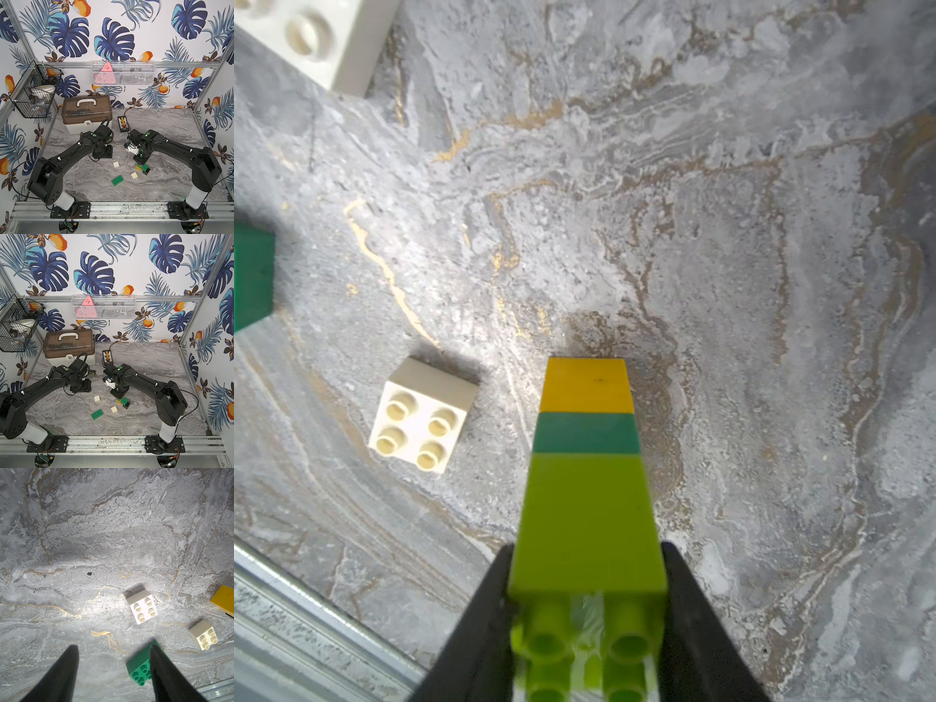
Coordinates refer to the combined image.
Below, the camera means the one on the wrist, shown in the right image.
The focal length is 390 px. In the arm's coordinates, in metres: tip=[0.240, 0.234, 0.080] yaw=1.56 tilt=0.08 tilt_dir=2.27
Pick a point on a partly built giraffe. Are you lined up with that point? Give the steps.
Partly built giraffe: pixel (588, 463)
Where the gripper would land: (593, 566)
Error right in the image ≈ -0.001 m
Error up in the image ≈ 0.017 m
Image right, in the arm's axes = (cos(yaw), sin(yaw)) = (cos(1.56), sin(1.56)) = (0.011, 1.000)
Image up, in the arm's axes = (-sin(yaw), cos(yaw)) = (-1.000, 0.011)
Move = error right × image right + error up × image up = -0.001 × (0.011, 1.000) + 0.017 × (-1.000, 0.011) = (-0.017, -0.001) m
New position = tip + move = (0.240, 0.234) + (-0.017, -0.001) = (0.223, 0.233) m
Length of the move = √((-0.017)² + (-0.001)²) = 0.017 m
Lined up (within 0.02 m)? 0.017 < 0.02, so yes
